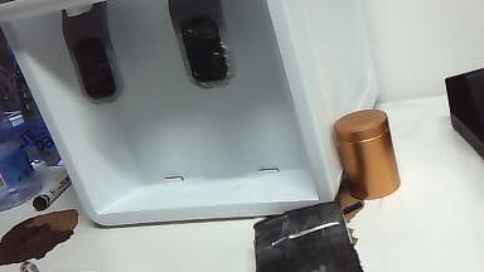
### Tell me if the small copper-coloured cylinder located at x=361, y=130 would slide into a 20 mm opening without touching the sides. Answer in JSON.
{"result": false}

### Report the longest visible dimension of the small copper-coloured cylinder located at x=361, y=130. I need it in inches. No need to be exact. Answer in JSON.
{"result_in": 3}

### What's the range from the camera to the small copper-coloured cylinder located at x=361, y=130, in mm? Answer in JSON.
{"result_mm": 454}

